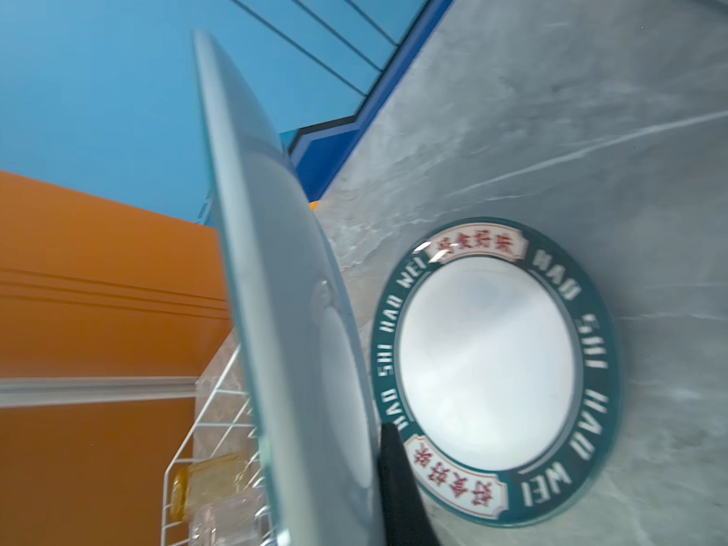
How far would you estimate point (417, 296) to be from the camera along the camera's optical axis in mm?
288

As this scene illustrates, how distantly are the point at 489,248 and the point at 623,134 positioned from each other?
0.367ft

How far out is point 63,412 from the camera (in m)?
0.78

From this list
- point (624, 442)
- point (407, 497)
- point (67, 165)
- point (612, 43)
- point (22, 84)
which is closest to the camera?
point (407, 497)

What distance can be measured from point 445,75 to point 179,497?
2.095 ft

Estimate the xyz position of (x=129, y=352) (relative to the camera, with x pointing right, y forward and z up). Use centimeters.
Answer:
(-58.1, 78.1, -18.5)

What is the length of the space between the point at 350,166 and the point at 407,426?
1.157 feet

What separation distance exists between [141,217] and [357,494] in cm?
58.8

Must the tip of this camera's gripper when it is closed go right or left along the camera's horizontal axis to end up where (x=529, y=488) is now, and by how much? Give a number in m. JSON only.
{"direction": "right", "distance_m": 0.099}

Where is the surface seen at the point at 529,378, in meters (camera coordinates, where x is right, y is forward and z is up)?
(0.110, 0.202, -0.065)

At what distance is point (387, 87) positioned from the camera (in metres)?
0.44

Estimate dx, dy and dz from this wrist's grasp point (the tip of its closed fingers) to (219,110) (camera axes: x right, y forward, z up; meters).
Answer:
(-0.030, -0.034, 0.079)

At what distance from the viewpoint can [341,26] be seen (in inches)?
14.73

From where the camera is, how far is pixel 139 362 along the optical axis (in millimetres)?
824

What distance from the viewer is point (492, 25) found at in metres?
0.30

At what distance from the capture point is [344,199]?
0.47 meters

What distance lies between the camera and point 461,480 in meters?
0.22

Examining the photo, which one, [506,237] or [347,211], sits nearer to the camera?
[506,237]

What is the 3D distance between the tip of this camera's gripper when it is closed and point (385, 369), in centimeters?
20.8

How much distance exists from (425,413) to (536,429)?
0.09 m

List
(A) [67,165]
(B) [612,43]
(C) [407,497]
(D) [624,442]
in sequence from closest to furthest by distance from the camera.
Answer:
(C) [407,497] → (D) [624,442] → (B) [612,43] → (A) [67,165]

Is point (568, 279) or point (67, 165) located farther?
point (67, 165)

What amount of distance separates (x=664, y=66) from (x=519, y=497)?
274 mm

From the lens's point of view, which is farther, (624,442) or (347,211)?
(347,211)

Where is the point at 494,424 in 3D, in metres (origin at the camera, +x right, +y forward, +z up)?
(0.092, 0.217, -0.100)

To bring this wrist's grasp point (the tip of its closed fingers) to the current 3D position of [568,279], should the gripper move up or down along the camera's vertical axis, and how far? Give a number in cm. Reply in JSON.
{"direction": "up", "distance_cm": 4.4}

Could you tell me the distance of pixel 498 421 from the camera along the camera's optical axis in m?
0.21
